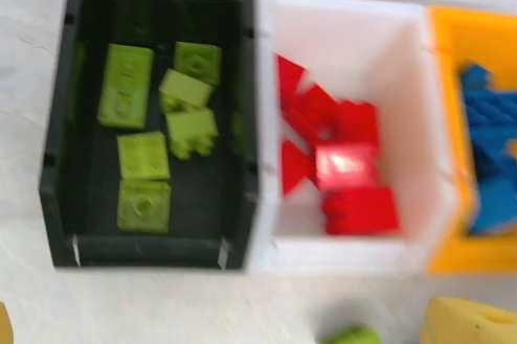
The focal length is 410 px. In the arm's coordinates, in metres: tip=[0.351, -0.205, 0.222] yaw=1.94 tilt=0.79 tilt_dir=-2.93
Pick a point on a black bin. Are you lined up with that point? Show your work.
Black bin: pixel (150, 251)
Where the gripper would land if it went straight down: (167, 310)
Offset right in the image: about -0.015 m
Offset up in the image: about 0.035 m
Image right, in the arm's axes = (cos(yaw), sin(yaw)) = (cos(1.94), sin(1.94)) = (-0.361, 0.933)
Image up, in the arm's axes = (-sin(yaw), cos(yaw)) = (-0.933, -0.361)
Move = offset right * image right + offset up * image up = -0.015 * (-0.361, 0.933) + 0.035 * (-0.933, -0.361) = (-0.027, -0.027) m
Goal = tip + move = (0.351, -0.205) + (-0.027, -0.027) = (0.324, -0.232) m
Distance to move = sqrt((-0.027)^2 + (-0.027)^2) = 0.038 m
Lined up (within 0.02 m)? 0.038 >= 0.02, so no
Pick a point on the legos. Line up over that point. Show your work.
Legos: pixel (142, 155)
Where the gripper would land if it went straight down: (167, 310)
Offset right in the image: about -0.022 m
Offset up in the image: about 0.103 m
Image right, in the arm's axes = (cos(yaw), sin(yaw)) = (cos(1.94), sin(1.94)) = (-0.361, 0.933)
Image up, in the arm's axes = (-sin(yaw), cos(yaw)) = (-0.933, -0.361)
Move = offset right * image right + offset up * image up = -0.022 * (-0.361, 0.933) + 0.103 * (-0.933, -0.361) = (-0.088, -0.058) m
Goal = tip + move = (0.351, -0.205) + (-0.088, -0.058) = (0.263, -0.263) m
Distance to move = sqrt((-0.088)^2 + (-0.058)^2) = 0.105 m
Lined up already (within 0.02 m)? 0.105 >= 0.02, so no
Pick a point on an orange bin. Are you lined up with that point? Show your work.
Orange bin: pixel (511, 24)
Where the gripper would land if it went straight down: (167, 310)
Offset right in the image: about 0.234 m
Offset up in the image: about 0.192 m
Image right, in the arm's axes = (cos(yaw), sin(yaw)) = (cos(1.94), sin(1.94)) = (-0.361, 0.933)
Image up, in the arm's axes = (-sin(yaw), cos(yaw)) = (-0.933, -0.361)
Move = offset right * image right + offset up * image up = 0.234 * (-0.361, 0.933) + 0.192 * (-0.933, -0.361) = (-0.264, 0.149) m
Goal = tip + move = (0.351, -0.205) + (-0.264, 0.149) = (0.087, -0.056) m
Distance to move = sqrt((-0.264)^2 + 0.149^2) = 0.303 m
Lined up (within 0.02 m)? 0.303 >= 0.02, so no
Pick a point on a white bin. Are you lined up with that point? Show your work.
White bin: pixel (343, 254)
Where the gripper would land if it went straight down: (167, 310)
Offset right in the image: about 0.110 m
Offset up in the image: about 0.034 m
Image right, in the arm's axes = (cos(yaw), sin(yaw)) = (cos(1.94), sin(1.94)) = (-0.361, 0.933)
Image up, in the arm's axes = (-sin(yaw), cos(yaw)) = (-0.933, -0.361)
Move = offset right * image right + offset up * image up = 0.110 * (-0.361, 0.933) + 0.034 * (-0.933, -0.361) = (-0.071, 0.090) m
Goal = tip + move = (0.351, -0.205) + (-0.071, 0.090) = (0.280, -0.115) m
Distance to move = sqrt((-0.071)^2 + 0.090^2) = 0.115 m
Lined up (within 0.02 m)? 0.115 >= 0.02, so no
